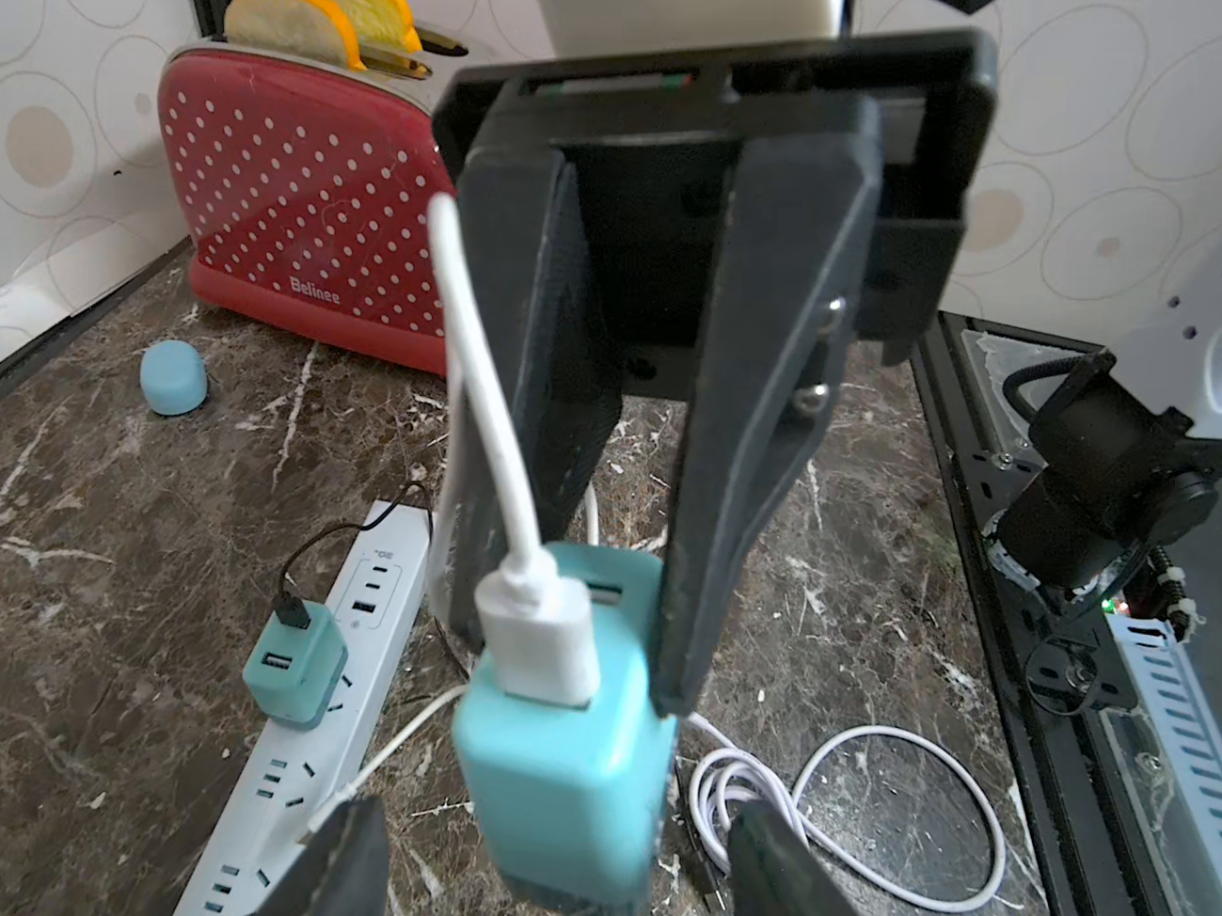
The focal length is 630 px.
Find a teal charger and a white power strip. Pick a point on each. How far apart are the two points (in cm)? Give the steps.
Teal charger: at (294, 663), depth ≈ 27.4 cm
White power strip: at (301, 765), depth ≈ 29.3 cm
Offset across the image ≈ 5.0 cm
Depth offset = 29.3 - 27.4 = 1.9 cm
Total distance = sqrt(offset across the image^2 + depth offset^2) = sqrt(5.0^2 + 1.9^2) = 5.3 cm
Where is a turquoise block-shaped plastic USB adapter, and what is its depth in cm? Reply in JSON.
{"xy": [564, 772], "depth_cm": 7.8}
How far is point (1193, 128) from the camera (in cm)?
52.7
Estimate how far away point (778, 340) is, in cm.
9.2
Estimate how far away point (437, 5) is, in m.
0.587
